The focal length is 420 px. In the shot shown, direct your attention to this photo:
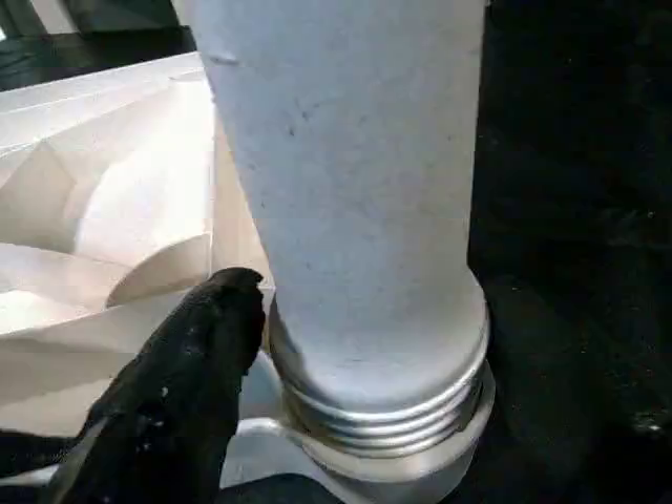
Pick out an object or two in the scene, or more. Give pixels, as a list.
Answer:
- standing leg (357, 210)

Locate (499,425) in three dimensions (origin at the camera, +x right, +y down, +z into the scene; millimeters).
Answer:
(52, 55, 132)

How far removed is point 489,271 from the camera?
0.181 meters

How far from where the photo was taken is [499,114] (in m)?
0.278

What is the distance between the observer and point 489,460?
0.409ft

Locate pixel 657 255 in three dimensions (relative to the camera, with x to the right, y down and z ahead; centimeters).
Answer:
(13.2, 0.0, 16.8)

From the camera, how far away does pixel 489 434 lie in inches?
5.14

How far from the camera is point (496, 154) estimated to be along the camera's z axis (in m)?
0.245

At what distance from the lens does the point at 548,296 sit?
0.165m

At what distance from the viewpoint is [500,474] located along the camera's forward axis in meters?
0.121

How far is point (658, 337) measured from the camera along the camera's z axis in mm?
144
